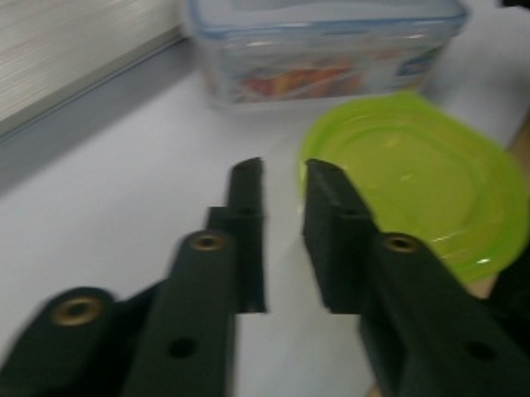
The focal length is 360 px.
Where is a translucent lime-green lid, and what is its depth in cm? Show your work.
Location: (439, 181)
Edge pixels: (323, 118), (527, 241)
Span in the image = sqrt((527 - 323)^2 + (241 - 118)^2) = 238 px
Real span: about 10.4 cm
Depth = focal length * real span / span in the image = 360 * 10.4 / 238 = 15.7 cm
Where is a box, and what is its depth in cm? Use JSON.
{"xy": [287, 50], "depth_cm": 22.7}
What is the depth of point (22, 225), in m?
0.20
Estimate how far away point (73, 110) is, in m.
0.26
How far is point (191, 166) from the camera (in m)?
0.24
